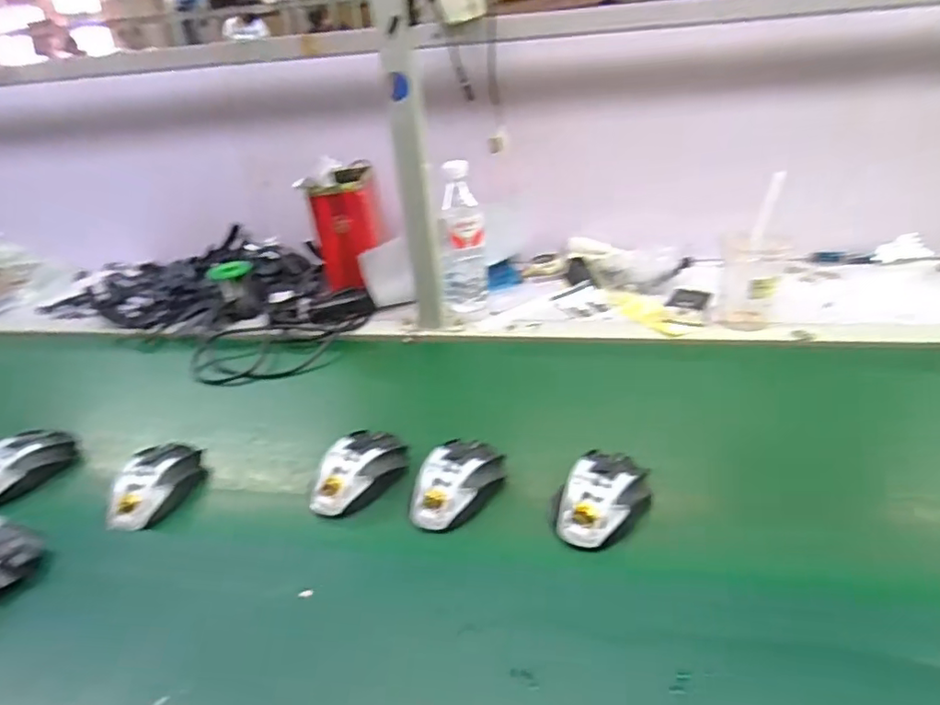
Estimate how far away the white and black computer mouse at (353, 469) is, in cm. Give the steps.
Edges: (313, 513), (392, 434)
Real size ~ 11.6 cm
Size in the image = sqrt((392 - 313)**2 + (513 - 434)**2) = 112 px
Focal length ~ 590 px
Depth = focal length * real size / size in the image = 590 * 11.6 / 112 = 61.1 cm
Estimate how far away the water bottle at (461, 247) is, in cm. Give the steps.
Edges: (460, 160), (467, 317)
Real size ~ 23.6 cm
Size in the image = sqrt((467 - 460)**2 + (317 - 160)**2) = 157 px
Depth = focal length * real size / size in the image = 590 * 23.6 / 157 = 88.7 cm
